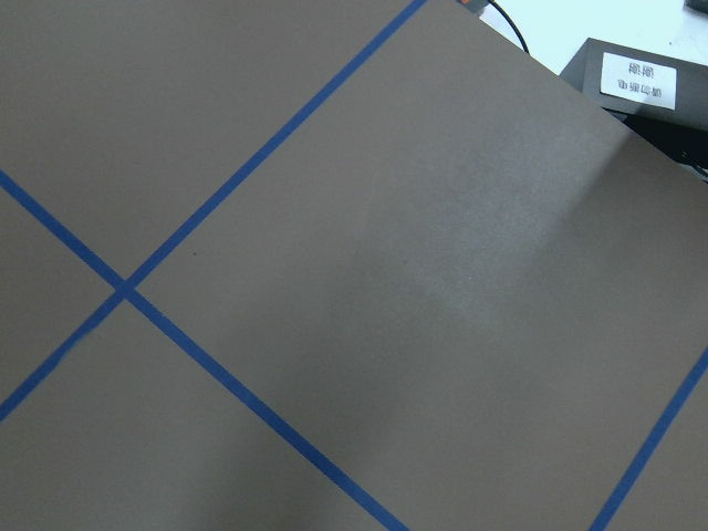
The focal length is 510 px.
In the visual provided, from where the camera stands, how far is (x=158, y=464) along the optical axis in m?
0.378

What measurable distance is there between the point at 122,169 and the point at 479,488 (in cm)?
38.6

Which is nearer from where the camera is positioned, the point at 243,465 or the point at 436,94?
the point at 243,465

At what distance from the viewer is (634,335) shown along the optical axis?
425 millimetres

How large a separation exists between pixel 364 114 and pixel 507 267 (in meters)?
0.184

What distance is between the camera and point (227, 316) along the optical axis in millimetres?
407

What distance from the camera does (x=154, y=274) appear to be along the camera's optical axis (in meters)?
0.411

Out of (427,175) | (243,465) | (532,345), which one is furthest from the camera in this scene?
(427,175)

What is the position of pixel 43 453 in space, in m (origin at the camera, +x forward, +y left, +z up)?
(0.375, 0.229, -0.140)

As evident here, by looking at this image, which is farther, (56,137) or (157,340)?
(56,137)

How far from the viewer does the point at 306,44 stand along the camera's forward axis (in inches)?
18.48

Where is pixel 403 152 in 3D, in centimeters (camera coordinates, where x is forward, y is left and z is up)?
(45.1, -4.3, 9.9)

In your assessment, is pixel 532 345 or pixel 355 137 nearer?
pixel 532 345

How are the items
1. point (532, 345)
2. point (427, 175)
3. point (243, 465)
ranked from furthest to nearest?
point (427, 175) > point (532, 345) > point (243, 465)

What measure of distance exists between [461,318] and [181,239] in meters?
0.239

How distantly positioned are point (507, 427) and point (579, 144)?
259 mm

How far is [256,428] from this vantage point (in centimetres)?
38.9

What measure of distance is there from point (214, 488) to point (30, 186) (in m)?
0.287

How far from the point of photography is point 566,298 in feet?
1.406

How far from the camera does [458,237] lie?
1.428ft

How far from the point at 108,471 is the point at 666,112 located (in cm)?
60.5

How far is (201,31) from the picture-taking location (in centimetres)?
46.6

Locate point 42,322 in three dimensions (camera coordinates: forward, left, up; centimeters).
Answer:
(39.7, 24.3, -4.6)
